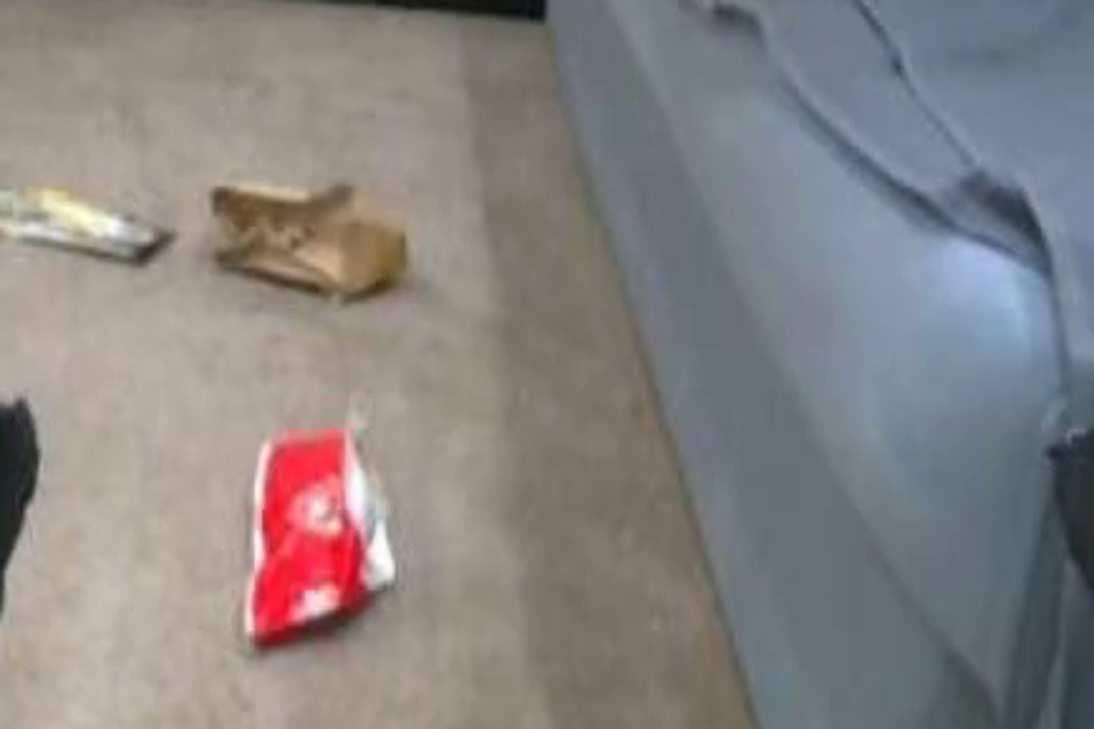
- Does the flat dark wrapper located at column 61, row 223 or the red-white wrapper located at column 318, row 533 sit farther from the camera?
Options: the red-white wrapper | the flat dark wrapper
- the flat dark wrapper
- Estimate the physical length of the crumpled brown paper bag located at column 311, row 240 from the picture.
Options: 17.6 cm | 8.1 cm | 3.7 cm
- 17.6 cm
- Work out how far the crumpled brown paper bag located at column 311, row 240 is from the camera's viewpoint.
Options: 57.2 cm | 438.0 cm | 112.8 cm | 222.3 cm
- 112.8 cm
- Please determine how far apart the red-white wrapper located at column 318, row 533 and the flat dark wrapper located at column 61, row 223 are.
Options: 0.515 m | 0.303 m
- 0.515 m
